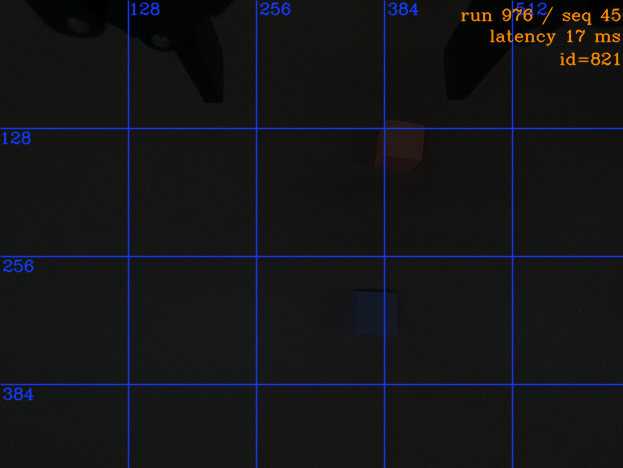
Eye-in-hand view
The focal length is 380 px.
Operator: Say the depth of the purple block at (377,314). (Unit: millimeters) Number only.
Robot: 535
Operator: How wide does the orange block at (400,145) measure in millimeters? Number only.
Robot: 75
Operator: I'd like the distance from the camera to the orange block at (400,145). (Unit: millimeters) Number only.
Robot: 582
